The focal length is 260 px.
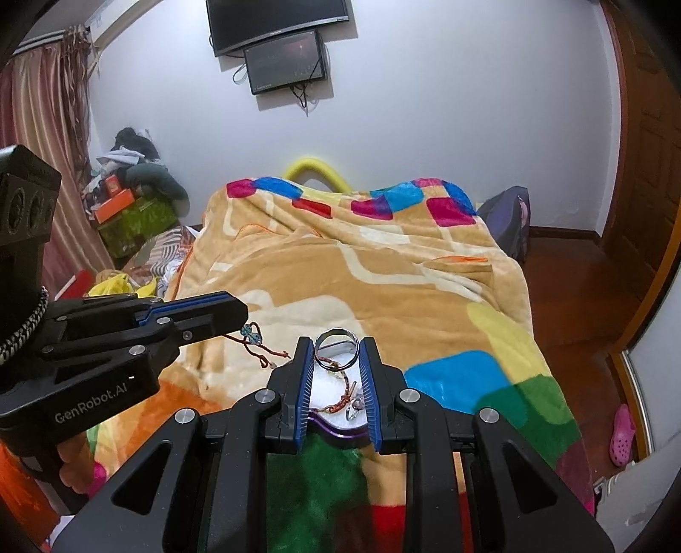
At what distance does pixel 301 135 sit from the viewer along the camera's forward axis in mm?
1256

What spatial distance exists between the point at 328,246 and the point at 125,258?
1.730 m

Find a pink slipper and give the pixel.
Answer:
(622, 434)

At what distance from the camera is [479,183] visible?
4.099ft

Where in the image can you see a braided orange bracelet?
(342, 400)

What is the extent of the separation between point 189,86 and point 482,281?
175.4 cm

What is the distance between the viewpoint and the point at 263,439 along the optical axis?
6.6 cm

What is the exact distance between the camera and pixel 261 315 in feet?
1.107

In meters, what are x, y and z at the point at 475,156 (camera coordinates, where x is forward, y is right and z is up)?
(1.158, 0.780, 0.677)

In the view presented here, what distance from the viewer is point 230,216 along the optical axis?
64.5 centimetres

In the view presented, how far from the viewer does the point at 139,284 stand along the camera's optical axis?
0.851 meters

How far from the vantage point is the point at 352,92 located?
3.519ft

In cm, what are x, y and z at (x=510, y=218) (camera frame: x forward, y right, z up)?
(106.7, 89.2, 31.7)

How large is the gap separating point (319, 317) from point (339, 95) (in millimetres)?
1252

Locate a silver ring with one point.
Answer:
(337,331)

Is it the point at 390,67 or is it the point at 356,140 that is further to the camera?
the point at 356,140

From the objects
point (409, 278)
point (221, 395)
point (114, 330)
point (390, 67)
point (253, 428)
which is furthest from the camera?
point (390, 67)

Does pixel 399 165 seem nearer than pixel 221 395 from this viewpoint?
No

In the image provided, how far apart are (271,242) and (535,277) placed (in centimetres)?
134.4

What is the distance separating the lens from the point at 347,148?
4.175 feet
